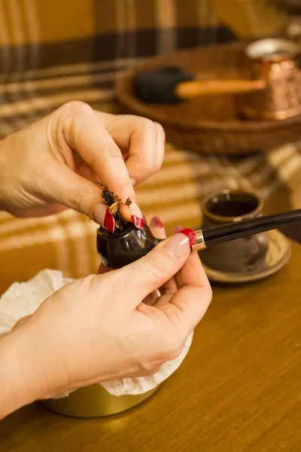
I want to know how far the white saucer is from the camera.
approximately 1052 mm
